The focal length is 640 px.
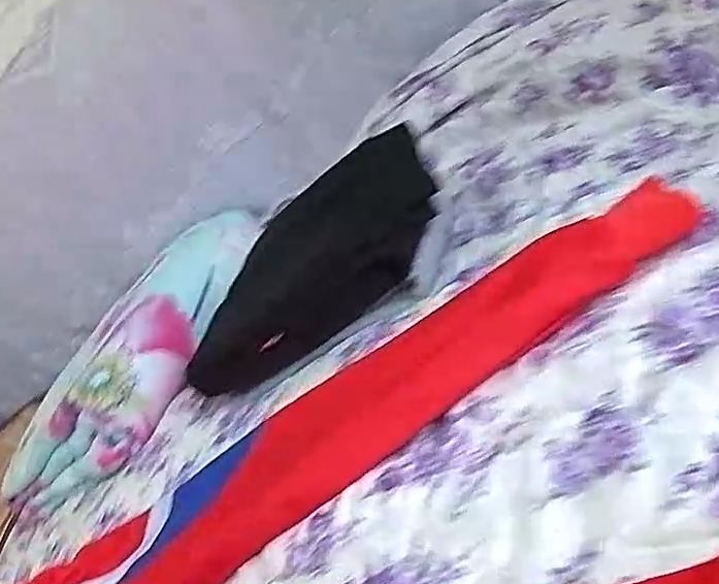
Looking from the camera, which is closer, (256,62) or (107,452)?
(107,452)

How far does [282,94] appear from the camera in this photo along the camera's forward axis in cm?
88.2

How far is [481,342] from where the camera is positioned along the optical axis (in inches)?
13.32

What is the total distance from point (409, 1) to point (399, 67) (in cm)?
9.1

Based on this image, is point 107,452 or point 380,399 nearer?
point 380,399

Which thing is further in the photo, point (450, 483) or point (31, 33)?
point (31, 33)

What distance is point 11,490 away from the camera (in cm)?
86.0

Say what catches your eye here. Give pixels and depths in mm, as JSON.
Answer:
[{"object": "folded black garment", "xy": [323, 274], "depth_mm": 523}]

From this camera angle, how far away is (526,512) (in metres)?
0.22

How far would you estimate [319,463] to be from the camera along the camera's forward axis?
34.8 centimetres

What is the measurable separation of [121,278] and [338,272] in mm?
726

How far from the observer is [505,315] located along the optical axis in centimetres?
33.8

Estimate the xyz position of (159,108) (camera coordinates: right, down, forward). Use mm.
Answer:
(-315, -296, 934)

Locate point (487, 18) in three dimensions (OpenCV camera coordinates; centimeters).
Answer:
(13.2, -33.6, 70.6)

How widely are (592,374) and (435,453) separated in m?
0.09

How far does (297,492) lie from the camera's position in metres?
0.34

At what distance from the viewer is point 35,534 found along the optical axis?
760 millimetres

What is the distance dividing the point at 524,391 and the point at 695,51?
16.08 inches
